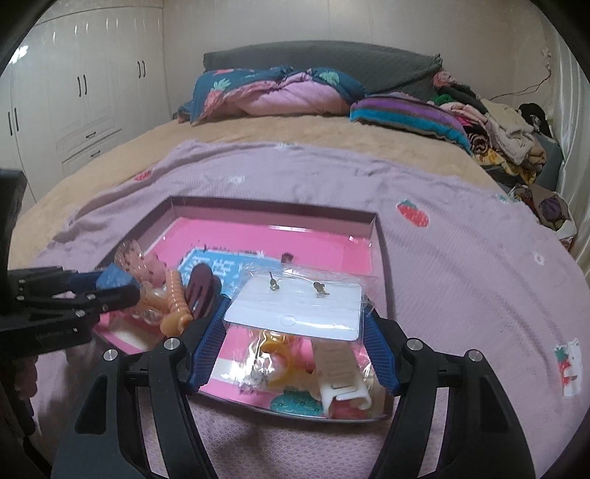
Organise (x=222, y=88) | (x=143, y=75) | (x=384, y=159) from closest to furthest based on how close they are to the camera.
(x=384, y=159) → (x=222, y=88) → (x=143, y=75)

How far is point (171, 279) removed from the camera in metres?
0.195

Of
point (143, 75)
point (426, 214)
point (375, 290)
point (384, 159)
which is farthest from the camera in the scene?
point (143, 75)

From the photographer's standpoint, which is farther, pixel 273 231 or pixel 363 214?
pixel 273 231

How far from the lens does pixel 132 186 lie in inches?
15.46

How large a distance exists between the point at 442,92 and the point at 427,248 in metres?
1.720

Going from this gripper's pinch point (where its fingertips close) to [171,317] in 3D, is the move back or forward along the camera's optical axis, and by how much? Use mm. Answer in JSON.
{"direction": "forward", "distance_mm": 33}

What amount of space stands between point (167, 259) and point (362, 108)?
3.415ft

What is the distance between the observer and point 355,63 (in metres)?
1.369

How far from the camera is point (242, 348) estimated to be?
0.558 feet

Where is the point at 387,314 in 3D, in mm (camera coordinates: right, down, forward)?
(75, 58, 165)

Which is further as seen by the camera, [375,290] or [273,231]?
[273,231]

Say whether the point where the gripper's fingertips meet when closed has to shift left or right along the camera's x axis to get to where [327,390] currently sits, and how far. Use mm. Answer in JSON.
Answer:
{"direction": "right", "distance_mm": 18}

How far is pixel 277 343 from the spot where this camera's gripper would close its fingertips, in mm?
54

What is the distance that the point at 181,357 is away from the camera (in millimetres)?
67

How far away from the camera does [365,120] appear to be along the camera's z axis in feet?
2.986

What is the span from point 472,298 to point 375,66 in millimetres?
1933

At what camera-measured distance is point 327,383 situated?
0.365 feet

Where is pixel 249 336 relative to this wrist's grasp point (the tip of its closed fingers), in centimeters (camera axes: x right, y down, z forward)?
(-3.8, 4.4, 5.0)

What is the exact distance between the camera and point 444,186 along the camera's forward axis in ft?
1.325

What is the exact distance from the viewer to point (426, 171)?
1.605 feet

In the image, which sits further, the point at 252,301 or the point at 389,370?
the point at 252,301

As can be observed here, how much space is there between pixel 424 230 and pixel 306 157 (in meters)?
0.312

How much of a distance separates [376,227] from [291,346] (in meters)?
0.169

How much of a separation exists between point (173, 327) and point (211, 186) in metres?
0.288

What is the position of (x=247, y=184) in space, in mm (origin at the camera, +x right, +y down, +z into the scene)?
(-80, -101, 384)

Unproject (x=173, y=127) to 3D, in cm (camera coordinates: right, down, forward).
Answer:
(-76.6, -73.1, 115.8)
